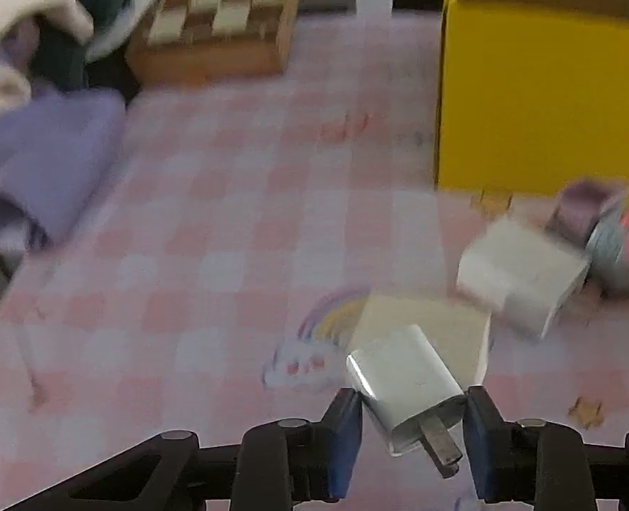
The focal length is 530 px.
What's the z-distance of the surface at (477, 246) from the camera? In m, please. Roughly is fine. It's 0.24 meters away.
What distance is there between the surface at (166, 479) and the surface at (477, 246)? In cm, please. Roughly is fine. I get 20 centimeters.
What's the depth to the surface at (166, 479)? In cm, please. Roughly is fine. Maybe 8 centimeters.
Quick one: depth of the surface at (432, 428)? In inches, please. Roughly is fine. 5 inches or so.
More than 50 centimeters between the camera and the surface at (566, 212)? No
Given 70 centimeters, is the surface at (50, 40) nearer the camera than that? Yes
